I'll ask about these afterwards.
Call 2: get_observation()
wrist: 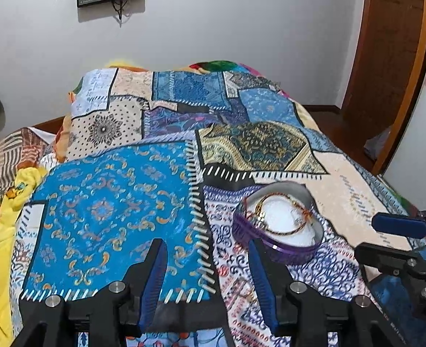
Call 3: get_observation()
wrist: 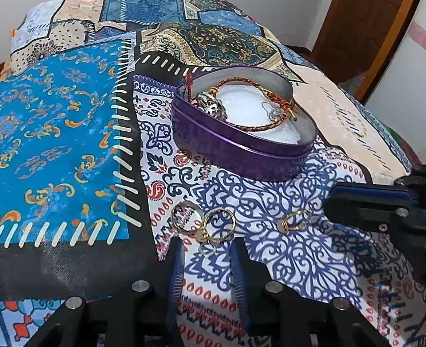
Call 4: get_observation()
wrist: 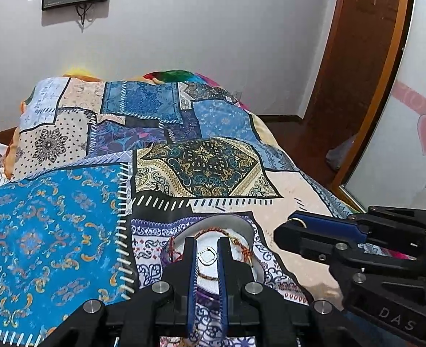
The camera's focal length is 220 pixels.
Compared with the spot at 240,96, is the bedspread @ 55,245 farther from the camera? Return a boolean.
false
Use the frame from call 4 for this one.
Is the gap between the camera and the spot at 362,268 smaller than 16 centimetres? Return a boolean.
true
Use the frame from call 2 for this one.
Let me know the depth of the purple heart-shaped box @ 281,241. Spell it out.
twenty-two centimetres
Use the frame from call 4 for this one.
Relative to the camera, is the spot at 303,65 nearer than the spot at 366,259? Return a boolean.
false
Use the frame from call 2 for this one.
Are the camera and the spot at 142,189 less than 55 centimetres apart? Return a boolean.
true
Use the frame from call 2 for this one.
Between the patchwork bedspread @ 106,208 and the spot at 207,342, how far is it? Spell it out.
twenty centimetres
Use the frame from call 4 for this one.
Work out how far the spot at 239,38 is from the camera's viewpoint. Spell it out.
one hundred forty-five centimetres
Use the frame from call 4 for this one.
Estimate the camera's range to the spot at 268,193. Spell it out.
thirty-six centimetres
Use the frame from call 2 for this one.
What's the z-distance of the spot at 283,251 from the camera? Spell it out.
twenty centimetres
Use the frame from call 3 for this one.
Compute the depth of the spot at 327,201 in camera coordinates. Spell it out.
twelve centimetres
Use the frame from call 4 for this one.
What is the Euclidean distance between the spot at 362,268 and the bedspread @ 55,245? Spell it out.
twenty-seven centimetres
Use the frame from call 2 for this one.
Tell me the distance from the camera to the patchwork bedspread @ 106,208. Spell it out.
twenty-six centimetres
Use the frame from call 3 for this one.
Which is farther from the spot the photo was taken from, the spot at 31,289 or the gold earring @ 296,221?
the gold earring @ 296,221
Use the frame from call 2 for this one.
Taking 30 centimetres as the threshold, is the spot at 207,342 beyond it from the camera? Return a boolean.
false
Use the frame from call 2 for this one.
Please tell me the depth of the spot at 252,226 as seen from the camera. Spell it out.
twenty-two centimetres
